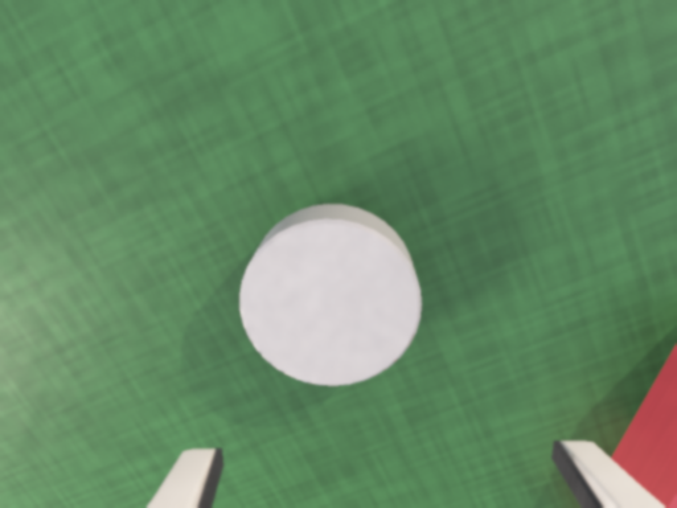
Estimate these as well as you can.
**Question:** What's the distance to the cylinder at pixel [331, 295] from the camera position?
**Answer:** 17.2 cm

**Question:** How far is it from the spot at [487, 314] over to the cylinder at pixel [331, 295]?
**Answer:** 6.5 cm

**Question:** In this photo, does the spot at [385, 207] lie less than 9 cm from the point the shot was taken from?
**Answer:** no

